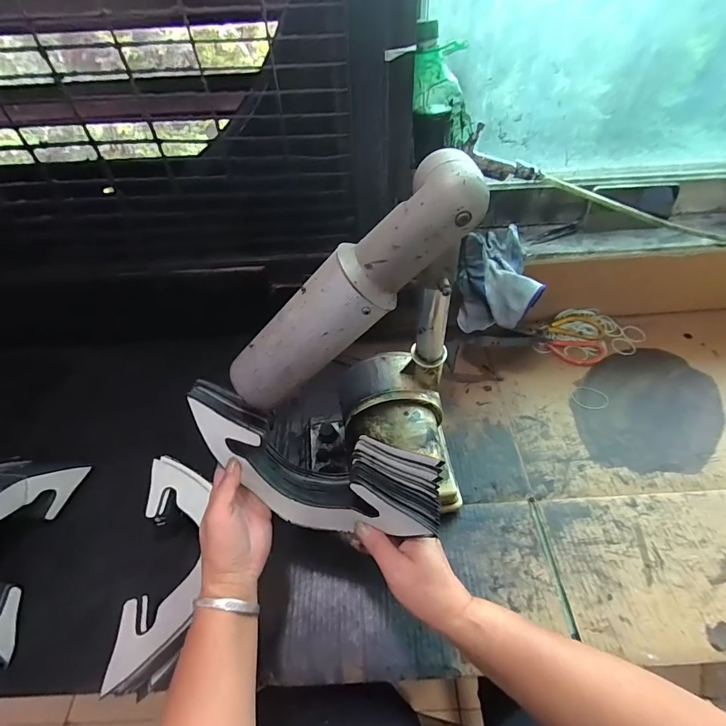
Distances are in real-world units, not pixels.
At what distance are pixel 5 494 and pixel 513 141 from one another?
3.000ft

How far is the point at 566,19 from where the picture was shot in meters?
0.57

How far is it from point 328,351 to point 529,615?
429 millimetres

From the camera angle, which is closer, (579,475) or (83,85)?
(83,85)

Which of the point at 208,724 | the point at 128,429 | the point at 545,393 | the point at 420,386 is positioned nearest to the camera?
the point at 208,724

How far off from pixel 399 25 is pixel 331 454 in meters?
0.53

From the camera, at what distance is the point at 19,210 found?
1.948 feet

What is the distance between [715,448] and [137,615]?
2.781 ft

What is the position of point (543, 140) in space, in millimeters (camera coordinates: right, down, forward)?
(306, -379, 666)

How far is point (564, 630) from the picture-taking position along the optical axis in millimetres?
479

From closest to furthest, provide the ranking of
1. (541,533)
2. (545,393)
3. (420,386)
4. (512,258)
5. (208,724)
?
(208,724) < (420,386) < (541,533) < (512,258) < (545,393)

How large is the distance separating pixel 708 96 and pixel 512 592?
812mm

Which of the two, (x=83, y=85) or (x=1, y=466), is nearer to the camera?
(x=83, y=85)

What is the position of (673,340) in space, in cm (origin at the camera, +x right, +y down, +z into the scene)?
(63.0, -4.5, 79.6)

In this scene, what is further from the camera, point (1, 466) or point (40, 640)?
point (1, 466)

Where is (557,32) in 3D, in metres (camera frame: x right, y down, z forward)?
(0.284, -0.482, 0.572)

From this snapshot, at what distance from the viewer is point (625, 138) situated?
0.70 m

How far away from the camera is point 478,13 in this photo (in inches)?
21.29

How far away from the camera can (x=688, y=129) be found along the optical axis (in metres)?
0.67

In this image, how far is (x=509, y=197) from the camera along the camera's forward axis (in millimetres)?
724

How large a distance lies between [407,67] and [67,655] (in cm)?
86.4

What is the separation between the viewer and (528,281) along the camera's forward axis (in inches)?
23.08

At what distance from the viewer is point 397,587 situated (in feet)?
1.18
